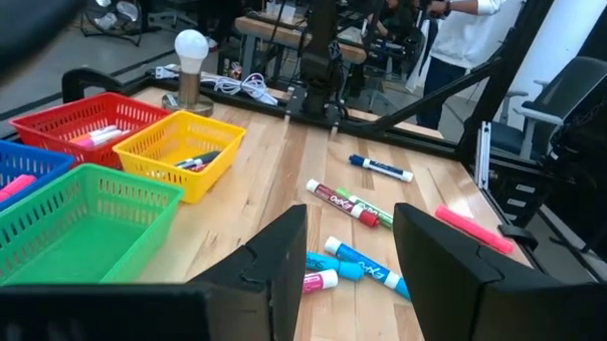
Operator: Move the end effector until it points at the light blue marker at <387, 277> — how far in each direction, sideways and vertical?
Robot: 2.4 in right; 7.5 in down
Operator: In the direction the fingers point, how far is the pink marker at <320, 280> ahead of the jaws?
Robot: 7.1 in
Operator: After going 6 in forward, am I still short of the green marker at <385, 217>? True or false?
Robot: true
Operator: Report the horizontal and vertical correction that brings the gripper in line with the pink marker at <320, 280>.
Robot: 0.6 in left; 6.9 in down
Operator: Relative to my fingertips, how far to the side is the green marker at <385, 217>?
Robot: 3.1 in right
Operator: am i left of the blue bin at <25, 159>
True or false?
Robot: false
